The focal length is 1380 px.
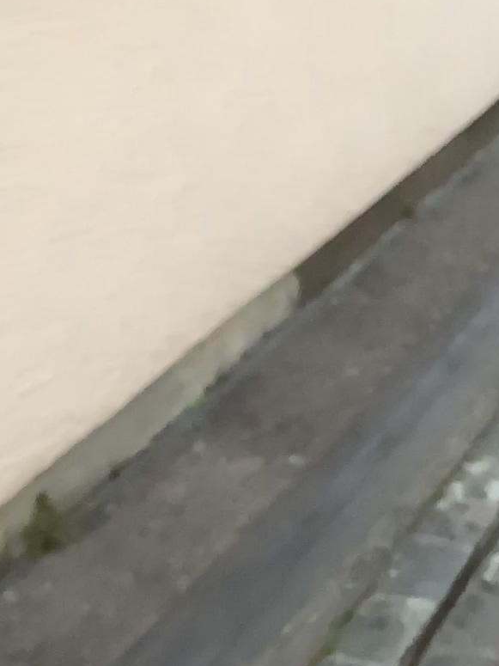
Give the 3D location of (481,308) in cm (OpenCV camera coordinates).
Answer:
(56, -6, 340)

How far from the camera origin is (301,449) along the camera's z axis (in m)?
2.76

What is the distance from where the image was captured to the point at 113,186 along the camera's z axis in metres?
2.69

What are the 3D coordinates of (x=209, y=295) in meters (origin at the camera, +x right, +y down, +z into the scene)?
(-0.09, -0.08, 3.08)

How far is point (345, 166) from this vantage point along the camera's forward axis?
3.69m

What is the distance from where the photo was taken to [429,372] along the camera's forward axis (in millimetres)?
3070

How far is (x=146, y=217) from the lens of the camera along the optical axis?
281 cm

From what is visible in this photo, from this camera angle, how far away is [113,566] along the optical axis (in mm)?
2420

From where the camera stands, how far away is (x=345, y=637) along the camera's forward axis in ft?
7.18

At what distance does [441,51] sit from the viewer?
14.0 ft

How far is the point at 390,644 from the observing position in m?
2.18
